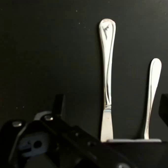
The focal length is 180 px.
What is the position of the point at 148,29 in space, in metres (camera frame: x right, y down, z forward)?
(0.090, -0.076, 0.254)

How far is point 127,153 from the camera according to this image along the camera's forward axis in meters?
0.088

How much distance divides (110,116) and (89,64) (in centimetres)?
7.4

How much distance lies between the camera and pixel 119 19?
0.244 meters

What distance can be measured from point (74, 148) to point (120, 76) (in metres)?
0.174

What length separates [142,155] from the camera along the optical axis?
87mm

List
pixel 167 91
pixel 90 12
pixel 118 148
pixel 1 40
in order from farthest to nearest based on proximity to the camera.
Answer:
1. pixel 167 91
2. pixel 90 12
3. pixel 1 40
4. pixel 118 148

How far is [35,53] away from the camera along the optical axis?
217 millimetres

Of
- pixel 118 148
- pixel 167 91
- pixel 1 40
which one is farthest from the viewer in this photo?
pixel 167 91

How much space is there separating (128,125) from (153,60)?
0.320 ft

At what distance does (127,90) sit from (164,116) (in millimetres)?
96

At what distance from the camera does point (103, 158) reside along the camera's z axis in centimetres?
7.4

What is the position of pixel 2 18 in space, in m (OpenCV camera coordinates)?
(-0.094, -0.076, 0.208)

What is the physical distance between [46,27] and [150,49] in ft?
0.473

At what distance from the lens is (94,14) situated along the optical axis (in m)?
0.235

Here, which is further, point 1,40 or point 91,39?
point 91,39

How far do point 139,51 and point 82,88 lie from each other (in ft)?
0.313

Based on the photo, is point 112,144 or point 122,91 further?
point 122,91

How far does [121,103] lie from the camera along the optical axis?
0.806 ft

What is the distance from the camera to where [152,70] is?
25.5cm

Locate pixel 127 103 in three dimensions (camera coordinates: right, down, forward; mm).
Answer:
(59, 26, 248)

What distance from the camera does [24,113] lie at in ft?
0.705
